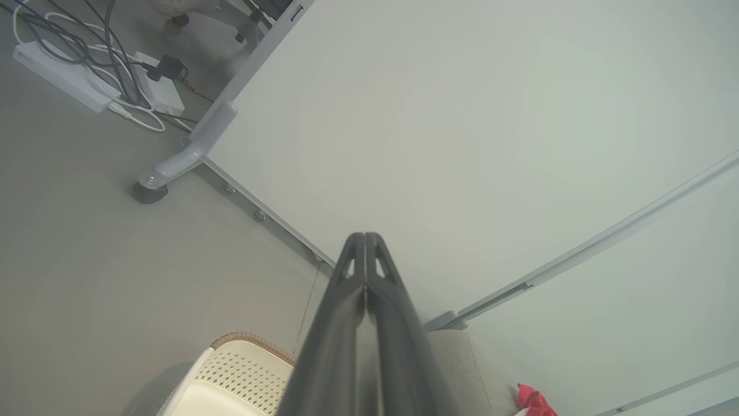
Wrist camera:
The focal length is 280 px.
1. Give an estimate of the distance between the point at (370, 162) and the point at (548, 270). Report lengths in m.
Around 0.674 metres, point to point.
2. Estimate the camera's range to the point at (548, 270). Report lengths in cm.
About 89.5 centimetres from the camera.
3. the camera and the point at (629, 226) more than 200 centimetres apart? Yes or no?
no
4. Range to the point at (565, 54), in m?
Around 0.580 metres.
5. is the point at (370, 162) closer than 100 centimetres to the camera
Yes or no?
yes
